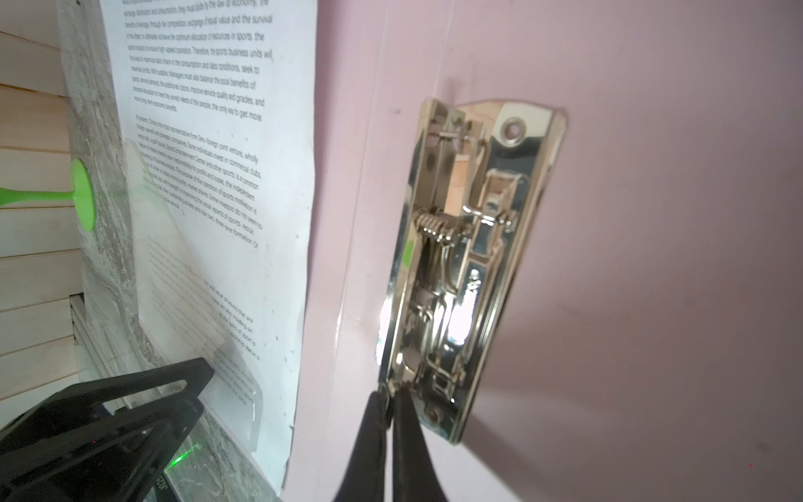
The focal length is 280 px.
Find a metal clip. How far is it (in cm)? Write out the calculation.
Pixel: (486, 147)
Opposite edges: (397, 241), (511, 279)
Apparent size = √((511 − 397)² + (279 − 241)²) = 120 px
Real size ≈ 3.3 cm
Distance from the camera = focal length × real size ÷ apparent size = 280 × 3.3 ÷ 120 = 7.7 cm
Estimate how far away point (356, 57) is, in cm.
9.0
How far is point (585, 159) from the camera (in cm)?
6.3
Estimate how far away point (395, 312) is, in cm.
8.9
